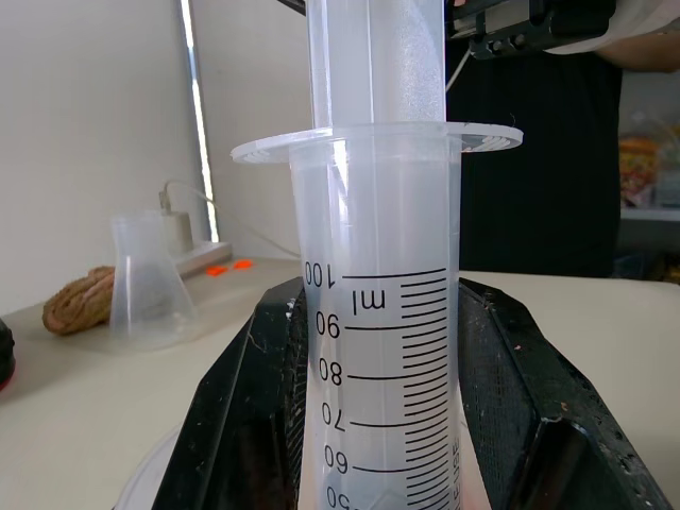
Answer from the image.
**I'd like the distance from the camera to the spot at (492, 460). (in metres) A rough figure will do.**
0.07 m.

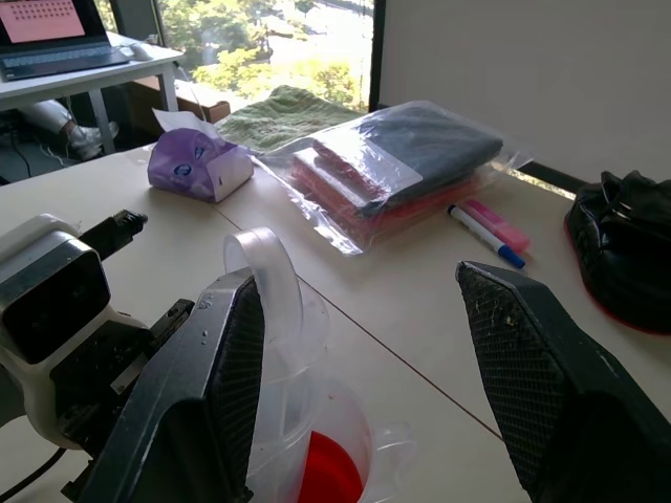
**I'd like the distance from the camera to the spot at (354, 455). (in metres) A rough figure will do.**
0.26 m.

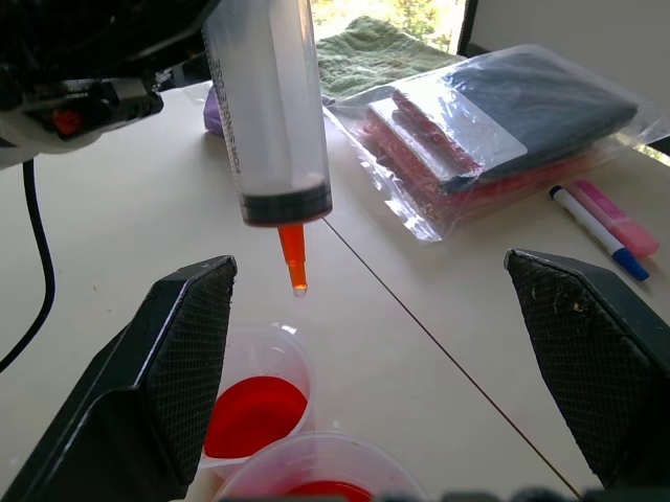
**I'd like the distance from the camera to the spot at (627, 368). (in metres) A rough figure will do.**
0.06 m.

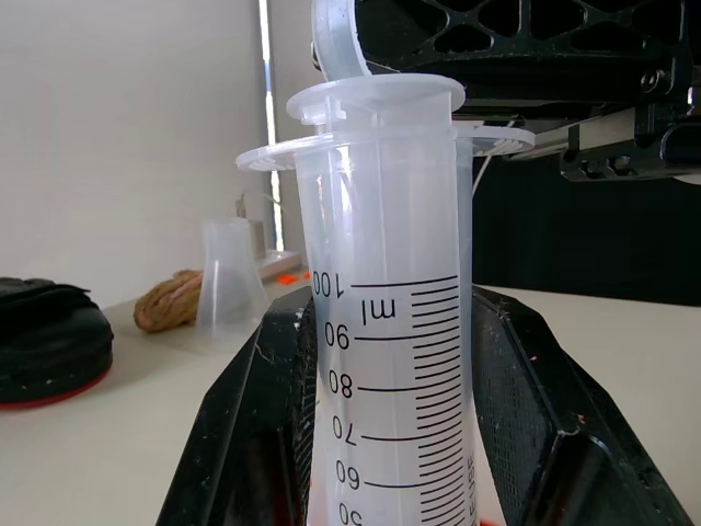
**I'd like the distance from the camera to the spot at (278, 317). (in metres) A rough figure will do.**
0.08 m.

